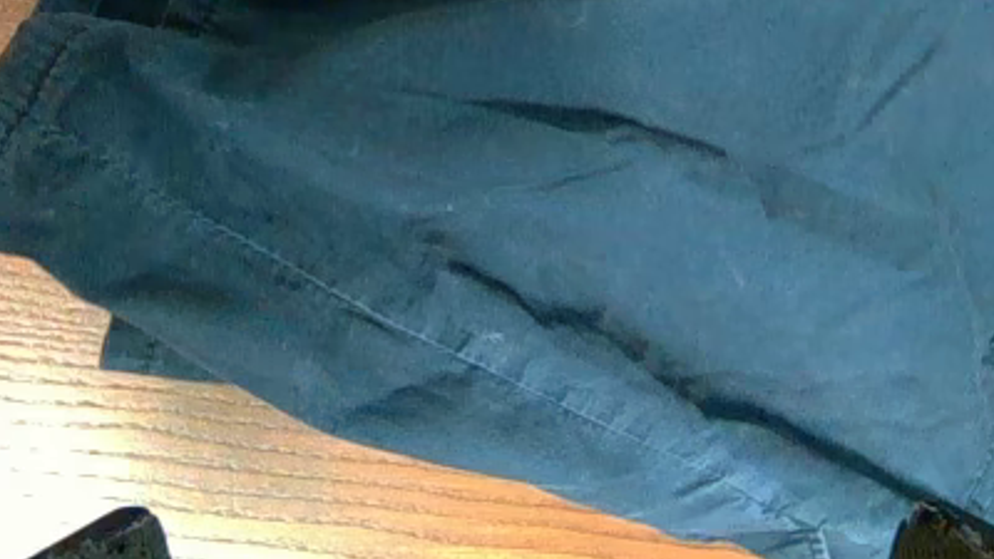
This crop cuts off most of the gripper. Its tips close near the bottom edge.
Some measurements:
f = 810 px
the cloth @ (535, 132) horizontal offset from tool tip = 0.1 centimeters right
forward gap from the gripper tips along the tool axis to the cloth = 19.1 centimeters
